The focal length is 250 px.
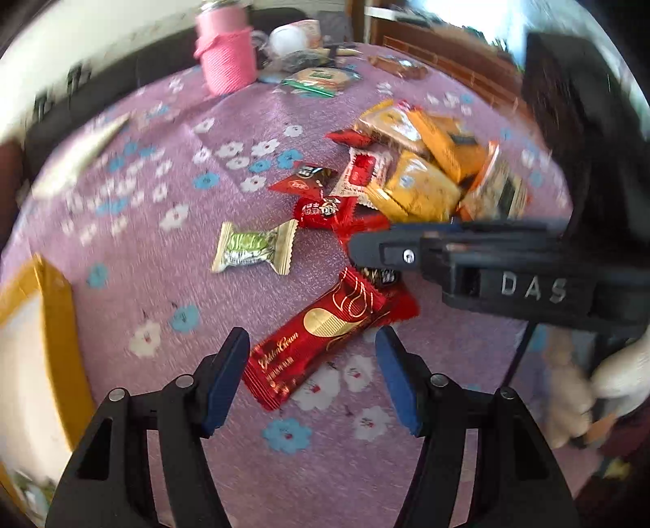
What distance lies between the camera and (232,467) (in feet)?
0.321

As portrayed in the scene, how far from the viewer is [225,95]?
11.20 inches

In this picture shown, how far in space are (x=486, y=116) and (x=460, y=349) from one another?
367 mm

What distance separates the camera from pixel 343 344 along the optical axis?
13.1 cm

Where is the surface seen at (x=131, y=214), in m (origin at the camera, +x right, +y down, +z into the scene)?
(-0.167, -0.048, 0.183)

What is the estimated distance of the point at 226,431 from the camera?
109 millimetres

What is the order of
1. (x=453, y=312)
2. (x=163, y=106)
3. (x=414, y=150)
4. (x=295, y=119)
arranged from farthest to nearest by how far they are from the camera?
(x=163, y=106) → (x=295, y=119) → (x=414, y=150) → (x=453, y=312)

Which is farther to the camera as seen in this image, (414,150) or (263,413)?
(414,150)

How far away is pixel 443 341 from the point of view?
133 mm

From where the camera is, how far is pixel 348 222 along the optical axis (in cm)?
15.6

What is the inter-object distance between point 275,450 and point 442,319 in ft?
0.407

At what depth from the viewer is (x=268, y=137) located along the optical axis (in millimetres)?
226

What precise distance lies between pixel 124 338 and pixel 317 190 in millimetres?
170

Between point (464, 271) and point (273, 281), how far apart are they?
0.114 metres

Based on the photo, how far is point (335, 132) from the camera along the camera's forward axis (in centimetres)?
19.8

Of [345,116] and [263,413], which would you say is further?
[345,116]

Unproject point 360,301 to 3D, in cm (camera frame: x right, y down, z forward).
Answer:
(2.5, 1.8, 13.1)
